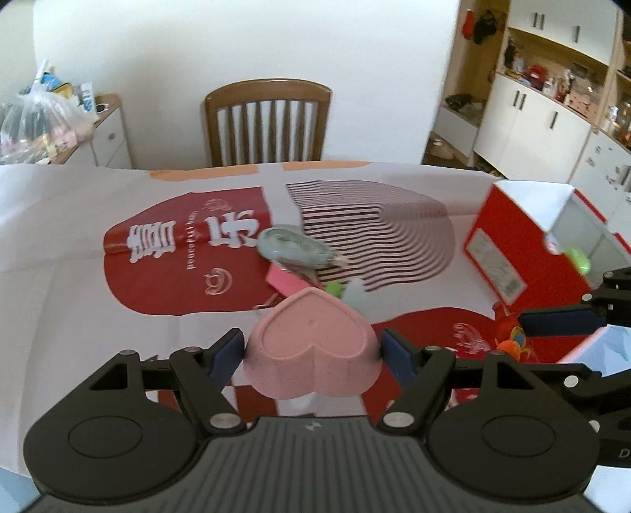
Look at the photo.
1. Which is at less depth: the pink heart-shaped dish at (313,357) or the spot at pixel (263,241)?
pink heart-shaped dish at (313,357)
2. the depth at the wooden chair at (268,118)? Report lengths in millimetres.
994
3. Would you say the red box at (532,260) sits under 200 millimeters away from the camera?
No
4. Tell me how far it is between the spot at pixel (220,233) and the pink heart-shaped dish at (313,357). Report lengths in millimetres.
240
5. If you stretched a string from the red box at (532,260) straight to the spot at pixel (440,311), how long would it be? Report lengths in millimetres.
122
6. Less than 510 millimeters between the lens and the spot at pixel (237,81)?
No
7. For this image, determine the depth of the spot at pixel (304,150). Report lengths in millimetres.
1118
